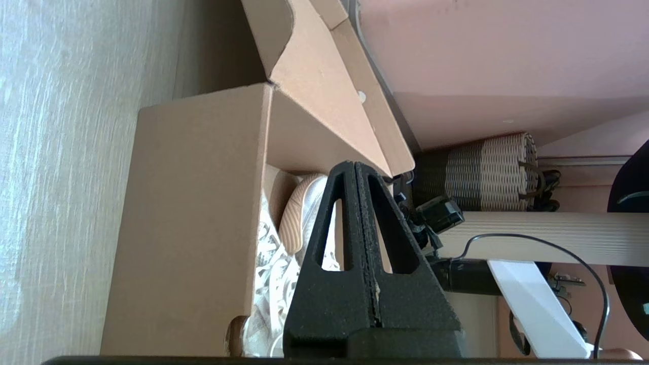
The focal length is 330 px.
Q: Give me the depth of the surface at (x=194, y=178).
A: 21.6 cm
Q: The surface at (x=112, y=163) and the woven basket at pixel (x=481, y=173): which of them is farther from the lens?
A: the woven basket at pixel (x=481, y=173)
Q: In terms of distance to the camera, which is greater: the box wall at pixel (x=192, y=212) or the surface at (x=316, y=143)?
A: the surface at (x=316, y=143)
Q: How far off is the shoe at pixel (x=299, y=217) from whoever took this picture?
A: 34.0 cm
Q: Seen from the camera, which is farther off, the surface at (x=446, y=185) or the surface at (x=176, y=88)?
A: the surface at (x=446, y=185)
Q: From this vantage point, how far off is the surface at (x=471, y=160)?
A: 119.2 cm
Q: Estimate the distance from the camera to the surface at (x=462, y=190).
A: 119.1 cm
Q: How far is the woven basket at pixel (x=481, y=173) located from the surface at (x=471, y=160)?
A: 5.9 cm
